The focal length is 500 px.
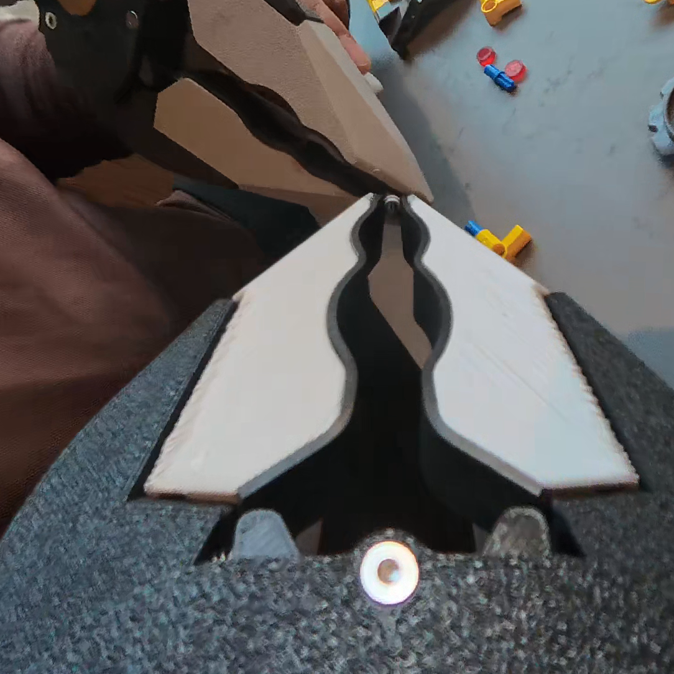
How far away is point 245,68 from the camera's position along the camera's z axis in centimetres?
14.7

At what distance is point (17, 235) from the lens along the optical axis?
0.297 m

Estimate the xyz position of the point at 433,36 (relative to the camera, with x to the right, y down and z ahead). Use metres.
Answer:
(0.046, -0.145, 0.216)

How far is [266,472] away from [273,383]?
0.051 ft

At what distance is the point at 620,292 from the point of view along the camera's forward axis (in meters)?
0.151

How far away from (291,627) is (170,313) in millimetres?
293

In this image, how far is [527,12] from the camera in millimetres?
184

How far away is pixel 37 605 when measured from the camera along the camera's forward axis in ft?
0.204

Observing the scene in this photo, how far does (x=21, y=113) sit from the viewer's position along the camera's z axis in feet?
1.163

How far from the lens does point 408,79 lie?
0.731ft

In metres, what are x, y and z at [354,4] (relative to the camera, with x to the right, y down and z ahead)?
(0.010, -0.190, 0.258)

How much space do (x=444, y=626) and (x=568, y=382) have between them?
0.136 feet

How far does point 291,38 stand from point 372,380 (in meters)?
0.134

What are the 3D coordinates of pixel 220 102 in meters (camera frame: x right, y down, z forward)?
(-0.038, -0.078, 0.159)

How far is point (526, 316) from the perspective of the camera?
0.089m

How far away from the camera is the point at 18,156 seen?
0.329 m

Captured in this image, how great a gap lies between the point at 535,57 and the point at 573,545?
18.9 cm
